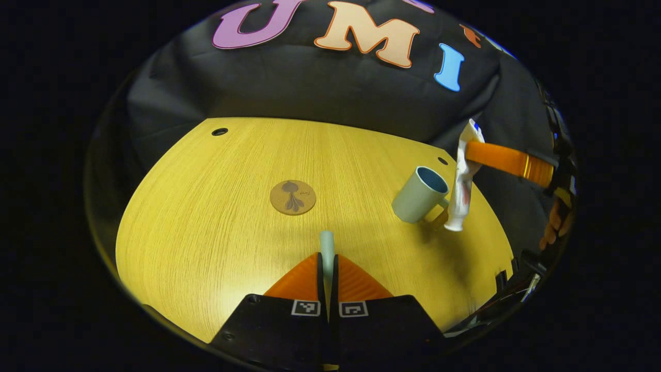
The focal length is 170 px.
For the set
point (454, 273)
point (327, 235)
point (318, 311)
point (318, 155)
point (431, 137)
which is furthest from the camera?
point (431, 137)

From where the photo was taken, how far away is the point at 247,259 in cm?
18.5

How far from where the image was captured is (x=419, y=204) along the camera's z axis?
250 millimetres

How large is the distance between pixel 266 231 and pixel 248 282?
0.09 meters

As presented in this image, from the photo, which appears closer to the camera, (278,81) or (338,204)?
(338,204)

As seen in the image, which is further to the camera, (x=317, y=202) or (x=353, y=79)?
(x=353, y=79)

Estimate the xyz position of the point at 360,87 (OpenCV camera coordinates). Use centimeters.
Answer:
(9.9, -38.5, 44.5)

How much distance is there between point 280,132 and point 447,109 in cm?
65.7

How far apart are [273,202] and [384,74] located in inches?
21.84

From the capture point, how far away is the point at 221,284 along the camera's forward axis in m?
0.15

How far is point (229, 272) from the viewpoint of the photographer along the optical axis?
0.535ft

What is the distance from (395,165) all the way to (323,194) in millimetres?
249

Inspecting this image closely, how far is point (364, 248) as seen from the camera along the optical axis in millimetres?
233

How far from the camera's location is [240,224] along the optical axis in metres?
0.22

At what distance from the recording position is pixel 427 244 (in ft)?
0.85

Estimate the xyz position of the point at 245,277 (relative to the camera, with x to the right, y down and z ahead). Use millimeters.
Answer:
(-111, 131, 165)

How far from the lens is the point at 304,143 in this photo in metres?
0.41

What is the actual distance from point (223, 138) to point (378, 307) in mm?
508

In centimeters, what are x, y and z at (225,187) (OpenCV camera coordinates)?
(-19.4, -0.3, 26.2)

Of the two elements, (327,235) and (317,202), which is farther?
(317,202)

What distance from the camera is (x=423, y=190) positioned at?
230 mm

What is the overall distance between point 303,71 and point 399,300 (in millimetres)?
582

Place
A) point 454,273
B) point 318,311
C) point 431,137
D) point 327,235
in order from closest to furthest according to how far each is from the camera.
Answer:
point 318,311 < point 327,235 < point 454,273 < point 431,137
